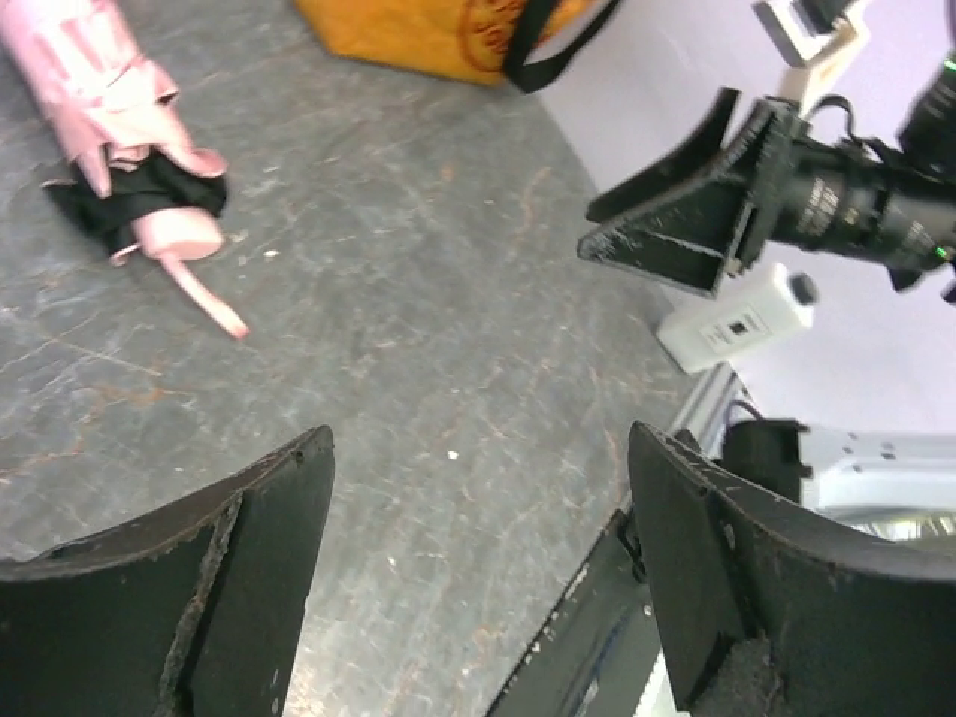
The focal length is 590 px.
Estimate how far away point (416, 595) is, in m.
0.400
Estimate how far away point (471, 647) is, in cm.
41.2
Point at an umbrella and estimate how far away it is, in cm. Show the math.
Position in the image: (144, 193)
Edge pixels: (59, 208), (184, 127)
Size in pixels = √((184 − 59)² + (208 − 127)²) = 149 px
Actual size ≈ 8.7 cm
Depth = focal length × actual size / size in pixels = 590 × 8.7 / 149 = 34.4 cm
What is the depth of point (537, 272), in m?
0.629
